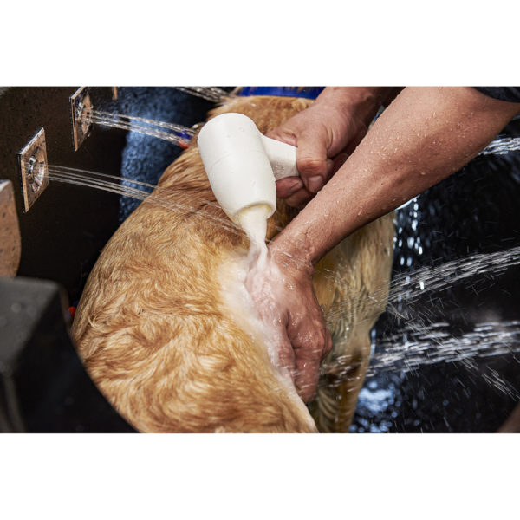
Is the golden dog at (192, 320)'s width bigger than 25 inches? No
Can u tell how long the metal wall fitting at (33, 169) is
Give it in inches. ~3.8 inches
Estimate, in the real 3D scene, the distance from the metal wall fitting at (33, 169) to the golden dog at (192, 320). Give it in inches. ~10.3 inches
